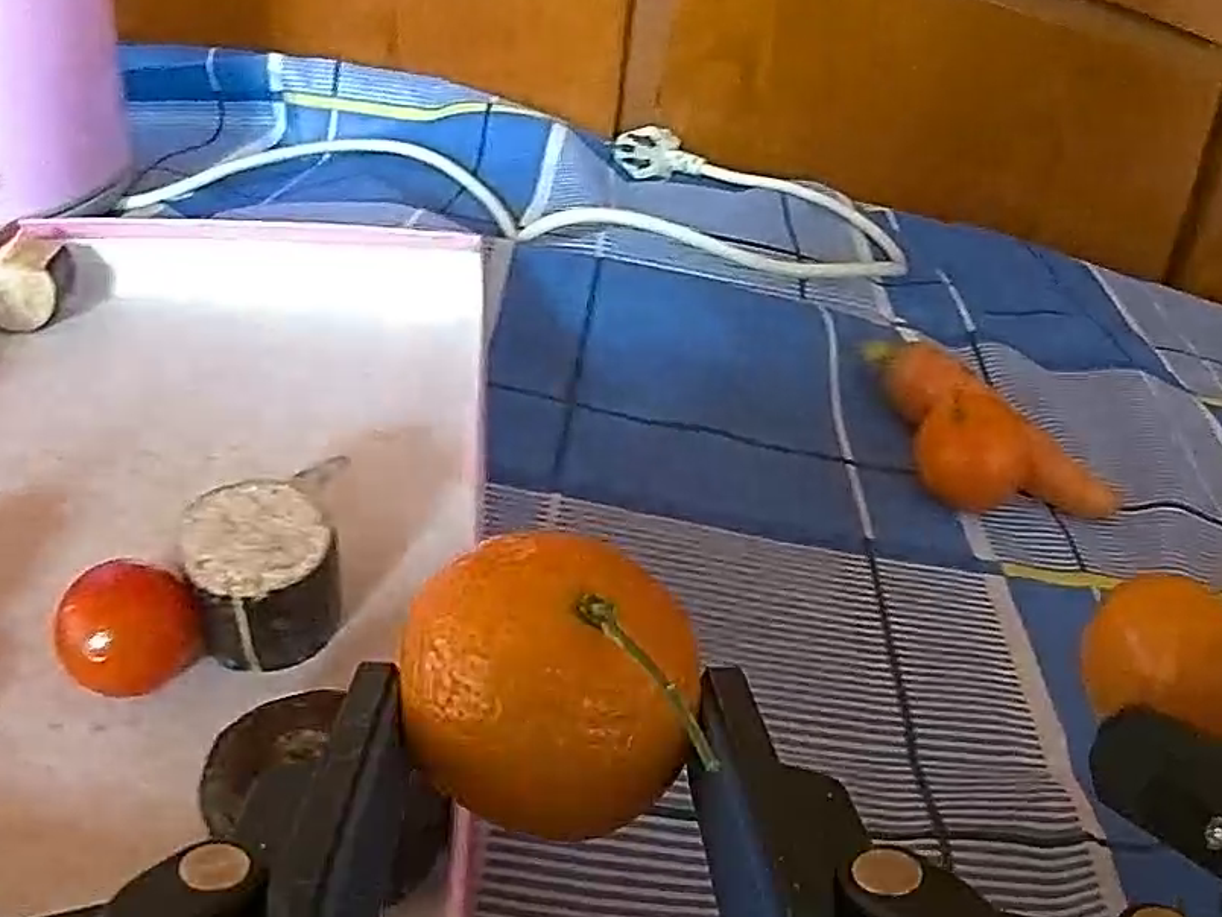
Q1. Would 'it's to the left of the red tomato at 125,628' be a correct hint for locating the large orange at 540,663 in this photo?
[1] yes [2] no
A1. 2

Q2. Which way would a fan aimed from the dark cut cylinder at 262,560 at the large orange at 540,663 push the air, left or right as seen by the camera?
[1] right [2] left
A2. 1

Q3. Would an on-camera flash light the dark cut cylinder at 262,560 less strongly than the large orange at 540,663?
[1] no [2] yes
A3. 2

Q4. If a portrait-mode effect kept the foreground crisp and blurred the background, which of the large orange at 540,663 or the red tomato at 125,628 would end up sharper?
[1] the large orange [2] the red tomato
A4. 1

